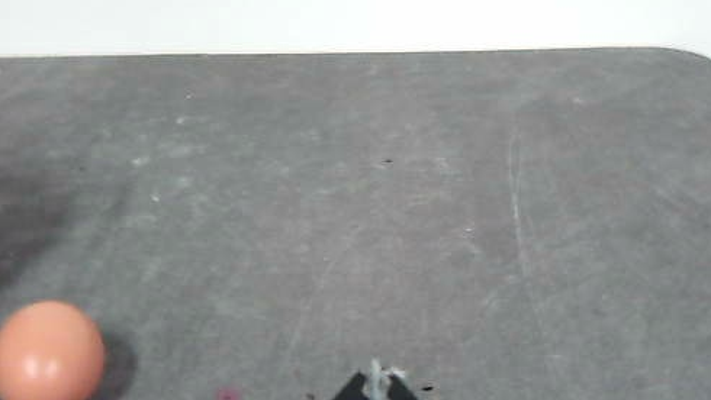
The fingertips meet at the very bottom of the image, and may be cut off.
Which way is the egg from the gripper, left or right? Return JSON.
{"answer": "left"}
